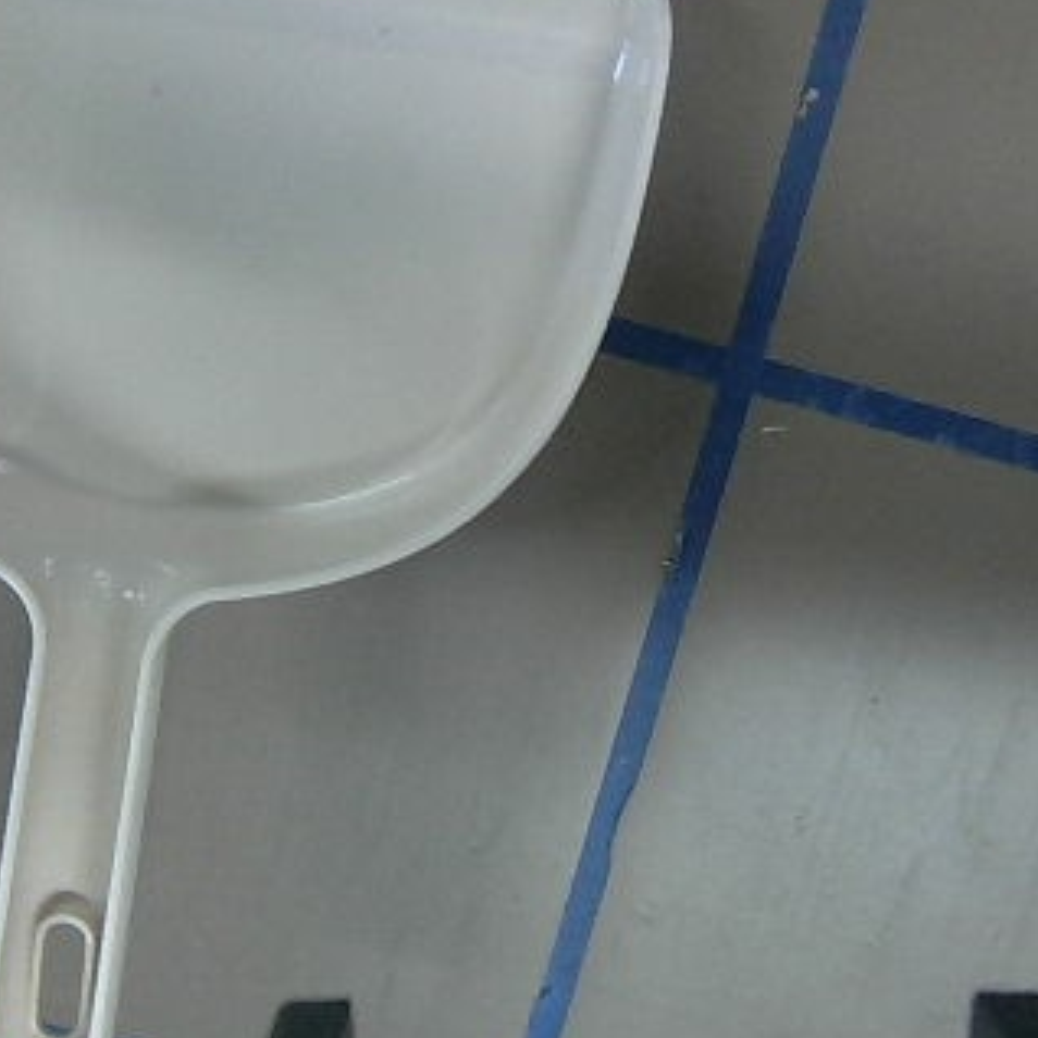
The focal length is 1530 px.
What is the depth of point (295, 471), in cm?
41.0
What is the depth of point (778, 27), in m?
0.393
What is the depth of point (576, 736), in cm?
43.5
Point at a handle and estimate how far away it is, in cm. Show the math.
Position in the image: (89, 716)
Opposite edges: (5, 845), (134, 859)
Span in pixels = √((134 − 5)² + (859 − 845)²) = 130 px
True span ≈ 2.9 cm
Distance = focal length × true span ÷ span in pixels = 1530 × 2.9 ÷ 130 = 34.1 cm
